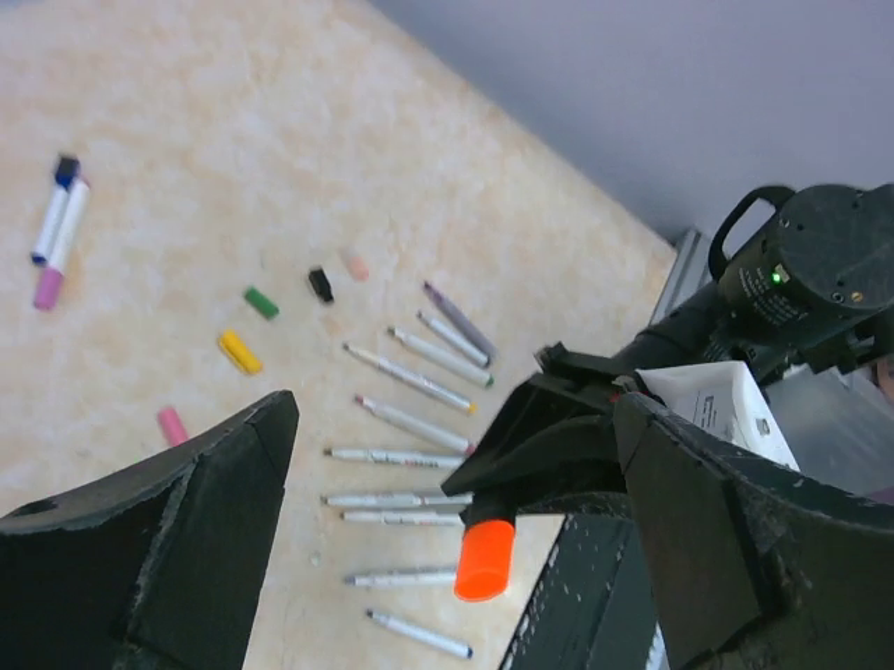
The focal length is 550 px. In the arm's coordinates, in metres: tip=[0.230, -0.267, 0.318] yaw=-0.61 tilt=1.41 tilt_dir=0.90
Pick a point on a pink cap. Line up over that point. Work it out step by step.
Pink cap: at (50, 278)
Spot straight below the gripper: (308, 558)
Offset right in the picture ≈ -0.219 m
Offset up in the picture ≈ 0.180 m
Picture right, in the arm's axes = (cos(yaw), sin(yaw)) = (cos(-0.61), sin(-0.61)) = (0.820, -0.573)
Picture up, in the arm's axes = (-sin(yaw), cos(yaw)) = (0.573, 0.820)
Move = offset right × picture right + offset up × picture up = -0.219 × (0.820, -0.573) + 0.180 × (0.573, 0.820) = (-0.076, 0.273) m
New position = tip + move = (0.230, -0.267) + (-0.076, 0.273) = (0.154, 0.006) m
Length of the move = √((-0.076)² + 0.273²) = 0.283 m
Lined up to begin with (within 0.02 m)? 0.283 ≥ 0.02, so no
